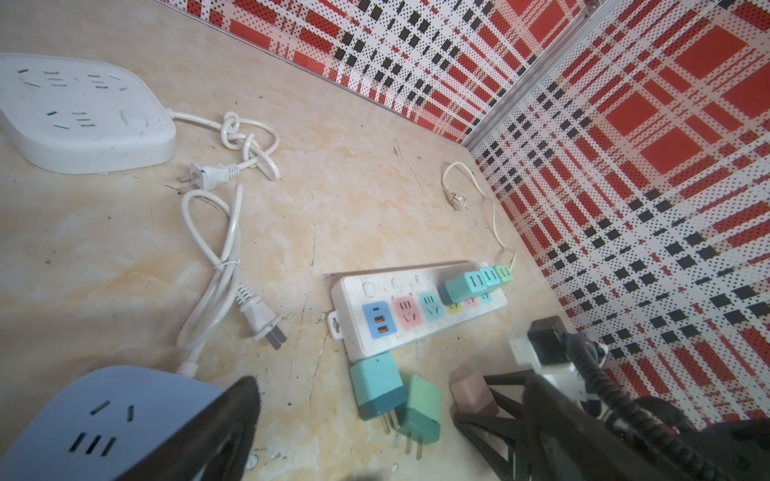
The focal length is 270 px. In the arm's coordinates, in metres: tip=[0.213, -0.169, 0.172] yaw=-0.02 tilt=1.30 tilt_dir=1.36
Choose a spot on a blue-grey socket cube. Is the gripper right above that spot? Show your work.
Blue-grey socket cube: at (104, 429)
Spot straight below the gripper: (260, 455)
Offset right in the image ≈ -0.088 m
Offset up in the image ≈ 0.001 m
Image right, in the arm's axes = (cos(yaw), sin(yaw)) = (cos(-0.02), sin(-0.02)) = (1.000, -0.020)
Image up, in the arm's axes = (-sin(yaw), cos(yaw)) = (0.020, 1.000)
Move = offset right * image right + offset up * image up = -0.088 * (1.000, -0.020) + 0.001 * (0.020, 1.000) = (-0.088, 0.003) m
New position = tip + move = (0.213, -0.169) + (-0.088, 0.003) = (0.125, -0.166) m
Distance to move = sqrt((-0.088)^2 + 0.003^2) = 0.088 m
Lined up (within 0.02 m)? 0.088 >= 0.02, so no
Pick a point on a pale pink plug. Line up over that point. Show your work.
Pale pink plug: at (473, 392)
Spot straight below the gripper: (260, 455)
Offset right in the image ≈ 0.208 m
Offset up in the image ≈ 0.064 m
Image right, in the arm's axes = (cos(yaw), sin(yaw)) = (cos(-0.02), sin(-0.02)) = (1.000, -0.020)
Image up, in the arm's axes = (-sin(yaw), cos(yaw)) = (0.020, 1.000)
Move = offset right * image right + offset up * image up = 0.208 * (1.000, -0.020) + 0.064 * (0.020, 1.000) = (0.209, 0.060) m
New position = tip + move = (0.213, -0.169) + (0.209, 0.060) = (0.422, -0.109) m
Distance to move = sqrt(0.209^2 + 0.060^2) = 0.217 m
Lined up before moving (within 0.02 m)? 0.217 >= 0.02, so no
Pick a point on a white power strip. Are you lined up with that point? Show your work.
White power strip: at (358, 345)
Spot straight below the gripper: (260, 455)
Offset right in the image ≈ 0.057 m
Offset up in the image ≈ 0.079 m
Image right, in the arm's axes = (cos(yaw), sin(yaw)) = (cos(-0.02), sin(-0.02)) = (1.000, -0.020)
Image up, in the arm's axes = (-sin(yaw), cos(yaw)) = (0.020, 1.000)
Move = offset right * image right + offset up * image up = 0.057 * (1.000, -0.020) + 0.079 * (0.020, 1.000) = (0.059, 0.078) m
New position = tip + move = (0.213, -0.169) + (0.059, 0.078) = (0.272, -0.091) m
Distance to move = sqrt(0.059^2 + 0.078^2) = 0.098 m
Lined up (within 0.02 m)? 0.098 >= 0.02, so no
